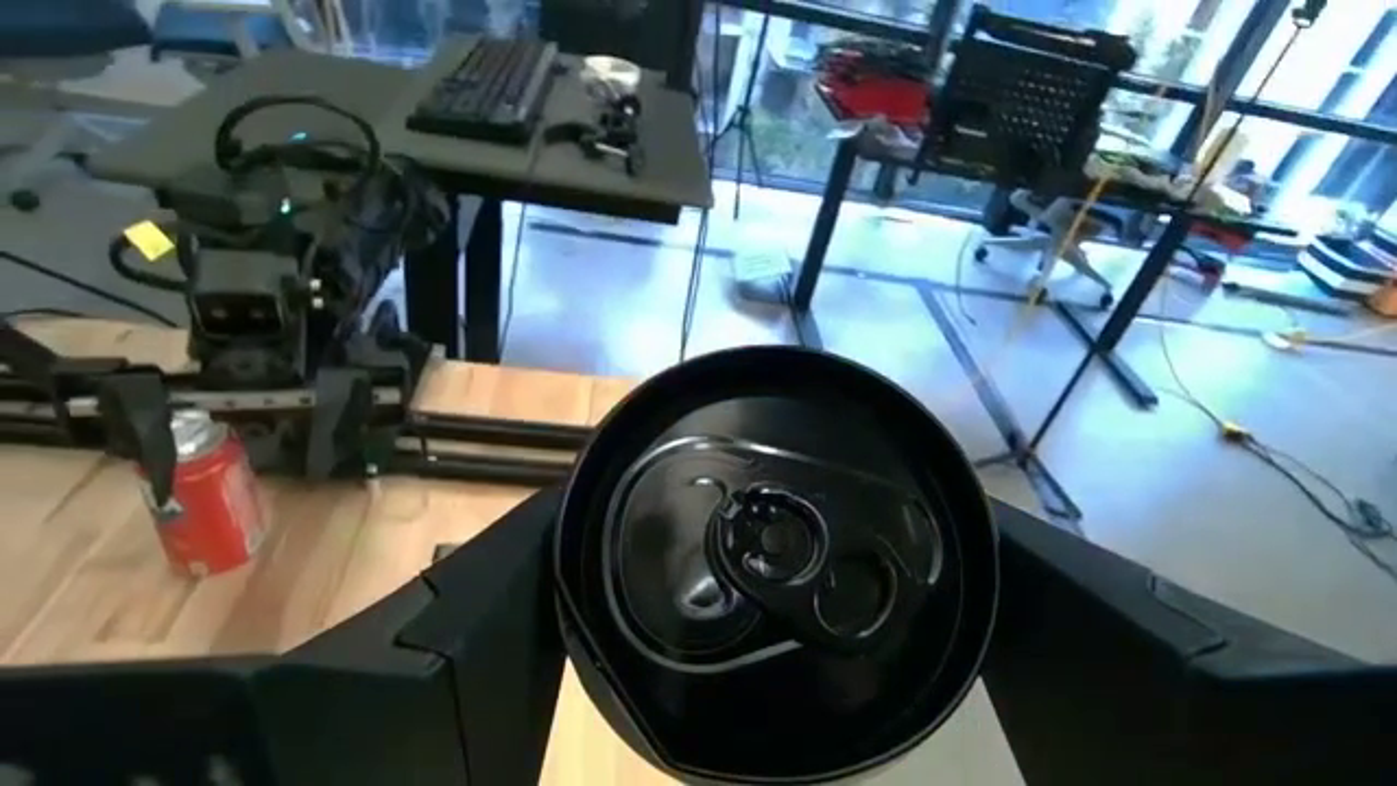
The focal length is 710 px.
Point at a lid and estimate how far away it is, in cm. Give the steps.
Location: (778, 570)
Edge pixels: (555, 564), (994, 564)
Size in pixels = 994 - 555 = 439 px
Real size: about 5.4 cm
Distance from the camera = focal length * real size / size in pixels = 710 * 5.4 / 439 = 8.7 cm
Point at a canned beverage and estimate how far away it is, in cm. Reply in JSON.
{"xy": [210, 520], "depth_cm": 50.6}
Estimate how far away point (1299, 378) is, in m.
3.31
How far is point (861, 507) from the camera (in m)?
0.09
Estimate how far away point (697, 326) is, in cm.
261.7
